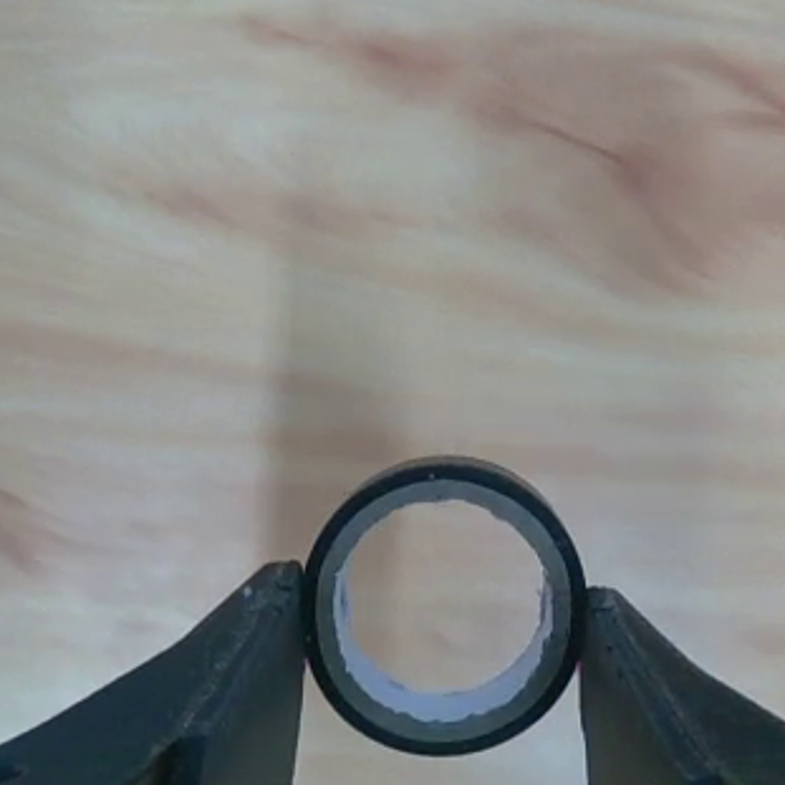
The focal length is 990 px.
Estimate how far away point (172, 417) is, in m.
0.21
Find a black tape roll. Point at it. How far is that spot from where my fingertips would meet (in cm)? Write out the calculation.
Where the fingertips would meet: pixel (444, 601), depth ≈ 14.9 cm
Black tape roll: pixel (430, 723), depth ≈ 14.4 cm
Ahead = object depth - fingertip depth = 14.4 - 14.9 = -0.5 cm
Right of the fingertips ≈ -0.2 cm
Down from the fingertips ≈ 1.7 cm
Straight-line distance = √(ahead² + right² + down²) = √((-0.5)² + (-0.2)² + 1.7²) = 1.8 cm
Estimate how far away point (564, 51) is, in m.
0.22
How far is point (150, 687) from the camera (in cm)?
9.8
